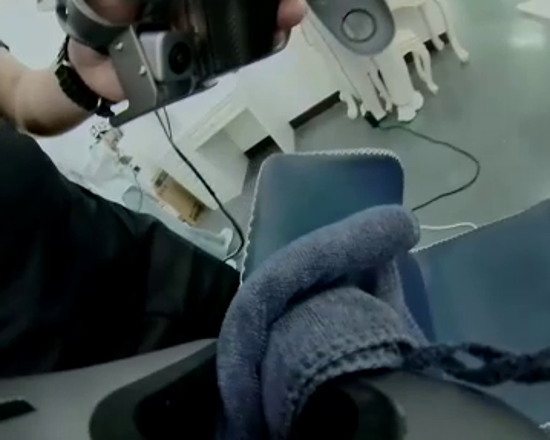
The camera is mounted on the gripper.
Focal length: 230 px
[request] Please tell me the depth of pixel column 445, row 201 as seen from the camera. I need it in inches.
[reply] 35.0 inches
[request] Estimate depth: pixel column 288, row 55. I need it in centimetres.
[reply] 173.9 centimetres
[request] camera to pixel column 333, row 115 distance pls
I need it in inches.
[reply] 76.0 inches
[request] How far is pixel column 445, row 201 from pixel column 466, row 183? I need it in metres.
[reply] 0.135 metres
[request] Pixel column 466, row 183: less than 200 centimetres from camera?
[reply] yes
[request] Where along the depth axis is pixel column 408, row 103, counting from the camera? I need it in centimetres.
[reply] 124.4 centimetres
